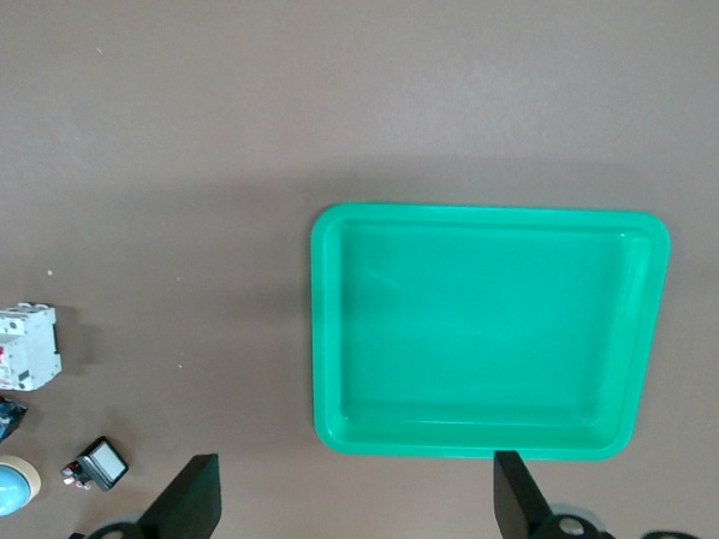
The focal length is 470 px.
Along the tool axis, the green tray seen at [479, 330] sits beyond the tool tip by 31.6cm.
For alignment with the green tray seen at [479, 330], the direction of travel is right.
